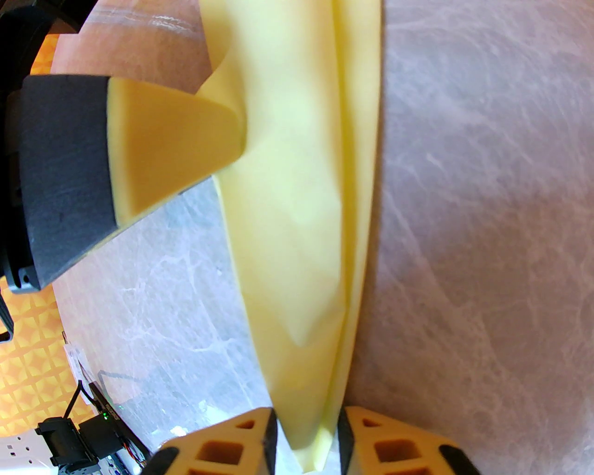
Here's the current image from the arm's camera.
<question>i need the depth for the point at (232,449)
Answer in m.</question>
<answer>Around 0.068 m.</answer>
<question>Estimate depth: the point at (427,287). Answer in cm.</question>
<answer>Around 6.9 cm.</answer>
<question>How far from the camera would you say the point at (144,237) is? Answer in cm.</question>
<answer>Around 14.3 cm.</answer>
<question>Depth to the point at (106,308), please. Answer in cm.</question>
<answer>Around 21.0 cm.</answer>
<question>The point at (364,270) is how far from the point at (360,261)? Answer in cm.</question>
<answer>Around 0.3 cm.</answer>
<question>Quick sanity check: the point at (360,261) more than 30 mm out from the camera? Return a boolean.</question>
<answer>True</answer>
